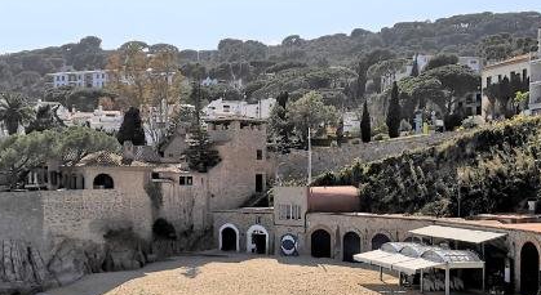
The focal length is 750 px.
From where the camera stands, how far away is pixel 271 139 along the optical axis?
62.1 metres

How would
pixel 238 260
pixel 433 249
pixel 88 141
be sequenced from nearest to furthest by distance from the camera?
pixel 433 249, pixel 238 260, pixel 88 141

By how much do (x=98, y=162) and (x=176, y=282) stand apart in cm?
1075

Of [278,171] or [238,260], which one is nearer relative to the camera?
[238,260]

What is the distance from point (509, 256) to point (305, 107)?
34.1 meters

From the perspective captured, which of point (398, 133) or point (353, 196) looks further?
point (398, 133)

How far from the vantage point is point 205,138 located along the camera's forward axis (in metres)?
49.7

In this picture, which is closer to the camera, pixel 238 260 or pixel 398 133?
pixel 238 260

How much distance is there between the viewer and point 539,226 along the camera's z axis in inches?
1228

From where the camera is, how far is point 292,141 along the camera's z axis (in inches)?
2419

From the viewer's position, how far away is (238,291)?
112 ft

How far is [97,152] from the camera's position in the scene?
46.2 metres

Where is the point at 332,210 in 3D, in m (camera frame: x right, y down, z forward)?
(3.63, 3.70, 43.59)

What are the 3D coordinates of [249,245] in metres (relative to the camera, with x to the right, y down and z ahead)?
(-1.26, 6.03, 45.93)

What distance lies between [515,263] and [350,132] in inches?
1524

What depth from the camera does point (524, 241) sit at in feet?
94.4

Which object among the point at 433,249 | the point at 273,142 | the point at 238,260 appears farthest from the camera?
the point at 273,142

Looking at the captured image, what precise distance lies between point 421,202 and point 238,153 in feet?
43.5

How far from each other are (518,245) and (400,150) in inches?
774

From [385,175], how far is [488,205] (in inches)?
298

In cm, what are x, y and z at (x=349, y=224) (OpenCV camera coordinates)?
(434, 427, 4097)

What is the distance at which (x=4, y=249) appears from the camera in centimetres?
4122

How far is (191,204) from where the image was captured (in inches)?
1890
